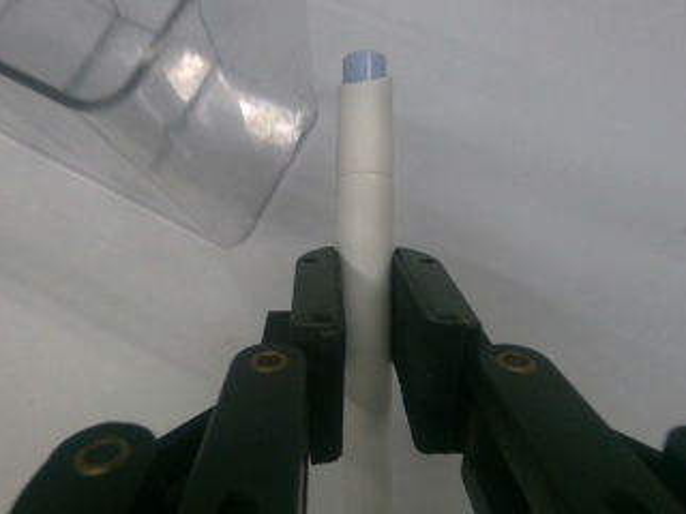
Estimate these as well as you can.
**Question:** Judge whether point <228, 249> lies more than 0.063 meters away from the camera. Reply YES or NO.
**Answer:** YES

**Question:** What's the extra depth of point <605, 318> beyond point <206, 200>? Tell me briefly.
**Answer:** Looks like 0.036 meters.

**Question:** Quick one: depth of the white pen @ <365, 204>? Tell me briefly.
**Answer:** Maybe 0.089 meters.

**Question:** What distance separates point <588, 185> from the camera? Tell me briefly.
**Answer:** About 0.157 meters from the camera.

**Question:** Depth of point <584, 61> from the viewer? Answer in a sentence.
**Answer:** It's 0.167 meters away.

